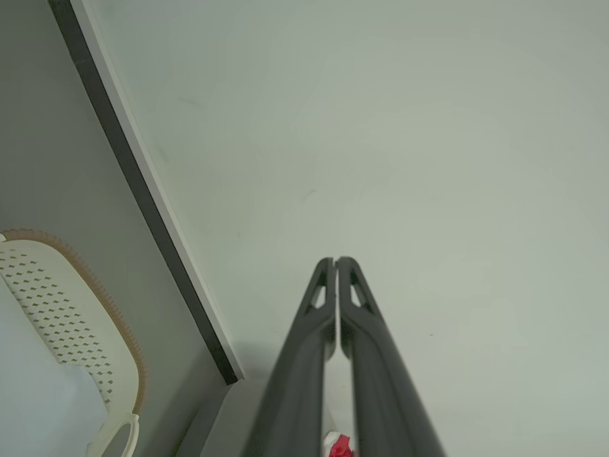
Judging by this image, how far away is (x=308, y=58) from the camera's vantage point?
52.3cm

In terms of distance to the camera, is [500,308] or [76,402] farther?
[500,308]

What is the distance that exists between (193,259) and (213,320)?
6.60 inches

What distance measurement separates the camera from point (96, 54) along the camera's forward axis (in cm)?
57.0

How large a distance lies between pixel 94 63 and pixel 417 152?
1.966ft

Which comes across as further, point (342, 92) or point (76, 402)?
point (342, 92)

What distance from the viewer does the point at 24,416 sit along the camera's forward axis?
1.204 ft

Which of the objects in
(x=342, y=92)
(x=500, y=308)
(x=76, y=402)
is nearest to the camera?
(x=76, y=402)

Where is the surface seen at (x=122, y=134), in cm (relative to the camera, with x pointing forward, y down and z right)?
(62.9, -18.2, -35.2)

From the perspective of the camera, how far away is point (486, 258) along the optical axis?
60.1 cm

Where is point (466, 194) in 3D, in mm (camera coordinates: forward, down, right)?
(560, -64, 305)

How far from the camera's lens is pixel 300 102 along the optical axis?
1.811ft

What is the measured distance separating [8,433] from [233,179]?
18.97 inches

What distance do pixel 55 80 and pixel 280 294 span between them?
572 mm

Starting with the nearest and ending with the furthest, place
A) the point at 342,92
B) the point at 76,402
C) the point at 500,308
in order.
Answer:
the point at 76,402 → the point at 342,92 → the point at 500,308

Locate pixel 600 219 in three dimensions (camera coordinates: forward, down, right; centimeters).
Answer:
(53.1, -1.9, 56.3)

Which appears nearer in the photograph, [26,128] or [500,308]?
[26,128]

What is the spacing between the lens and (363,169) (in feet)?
1.89

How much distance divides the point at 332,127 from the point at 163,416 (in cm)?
67.9

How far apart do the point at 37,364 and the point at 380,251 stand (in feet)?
1.87

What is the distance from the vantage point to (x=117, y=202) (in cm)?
62.7

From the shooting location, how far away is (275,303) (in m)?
0.74

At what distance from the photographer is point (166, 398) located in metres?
0.67
